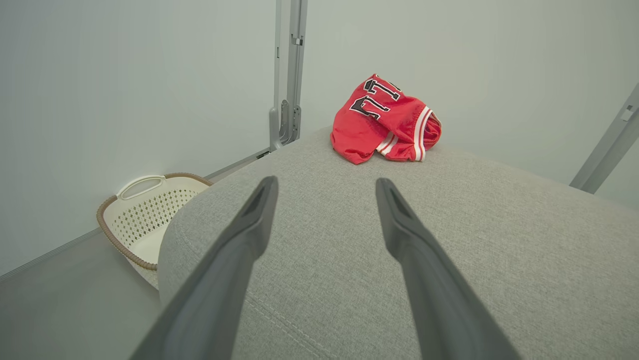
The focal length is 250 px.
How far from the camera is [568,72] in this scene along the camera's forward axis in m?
0.582

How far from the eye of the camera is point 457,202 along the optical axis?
329 millimetres

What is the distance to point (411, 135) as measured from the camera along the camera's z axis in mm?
447

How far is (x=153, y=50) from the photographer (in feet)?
1.735

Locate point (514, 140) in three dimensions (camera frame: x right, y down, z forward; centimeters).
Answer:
(58.1, -9.4, 70.3)

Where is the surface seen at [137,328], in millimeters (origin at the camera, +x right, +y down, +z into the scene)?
(-357, 308, 461)

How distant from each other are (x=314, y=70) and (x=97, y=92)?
26.95 inches

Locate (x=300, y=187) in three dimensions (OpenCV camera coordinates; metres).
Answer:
(-0.025, 0.022, 0.339)

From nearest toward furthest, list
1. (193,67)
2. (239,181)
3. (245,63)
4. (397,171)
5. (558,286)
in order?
(558,286) < (239,181) < (397,171) < (193,67) < (245,63)

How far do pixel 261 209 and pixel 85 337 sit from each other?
0.628m

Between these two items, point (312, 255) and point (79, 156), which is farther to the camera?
point (79, 156)

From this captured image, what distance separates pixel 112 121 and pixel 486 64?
95.0 cm

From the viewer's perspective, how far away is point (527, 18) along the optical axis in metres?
0.581

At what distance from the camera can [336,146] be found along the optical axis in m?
0.424

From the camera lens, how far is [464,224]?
0.967 feet

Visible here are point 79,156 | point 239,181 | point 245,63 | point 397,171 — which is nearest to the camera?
point 239,181

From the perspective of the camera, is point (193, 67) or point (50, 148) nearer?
point (50, 148)

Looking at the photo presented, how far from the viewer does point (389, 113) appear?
1.427 feet

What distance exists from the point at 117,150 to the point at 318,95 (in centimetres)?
69.0

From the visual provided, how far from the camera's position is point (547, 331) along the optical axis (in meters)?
0.198

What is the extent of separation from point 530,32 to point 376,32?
0.411 metres

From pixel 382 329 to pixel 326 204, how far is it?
0.486 feet

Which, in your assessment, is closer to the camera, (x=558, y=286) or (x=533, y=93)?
(x=558, y=286)
